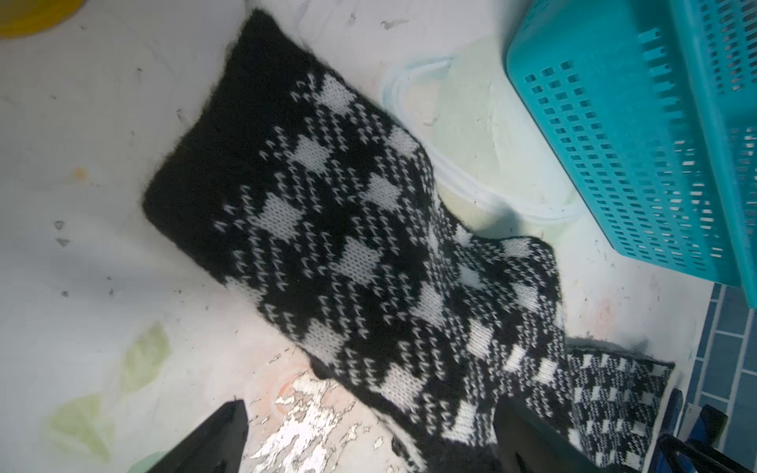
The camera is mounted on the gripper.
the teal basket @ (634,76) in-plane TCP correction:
right: 6.0 inches / up: 4.1 inches
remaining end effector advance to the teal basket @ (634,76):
4.7 inches
